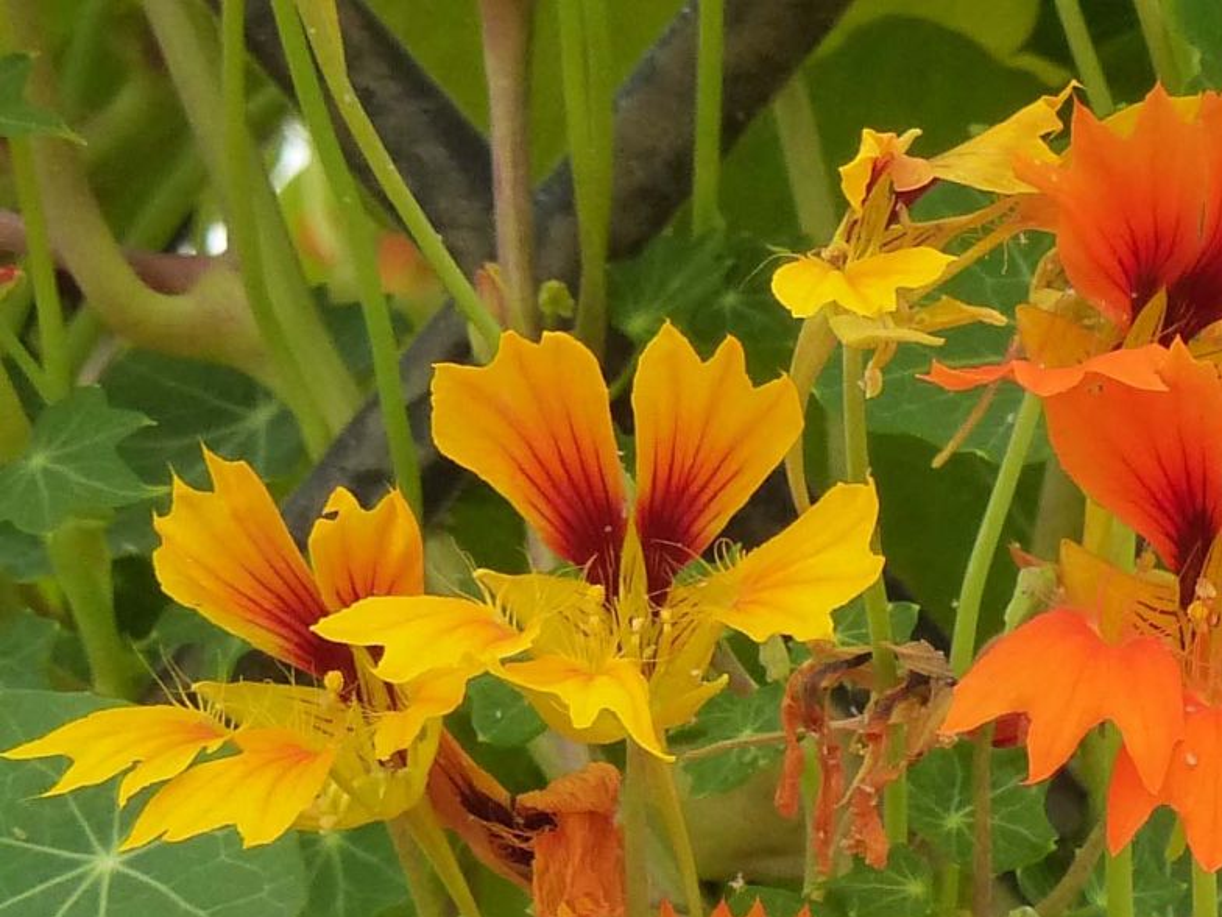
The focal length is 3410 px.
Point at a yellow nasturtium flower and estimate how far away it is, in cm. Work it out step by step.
Position in the image: (621, 540)
Edges: (320, 637), (870, 487)
Apparent size = sqrt((870 - 320)^2 + (637 - 487)^2) = 570 px
Physical size: about 4.7 cm
Depth = focal length * physical size / apparent size = 3410 * 4.7 / 570 = 28.1 cm
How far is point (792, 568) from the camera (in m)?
0.274
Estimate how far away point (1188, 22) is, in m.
0.365
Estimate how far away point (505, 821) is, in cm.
30.1
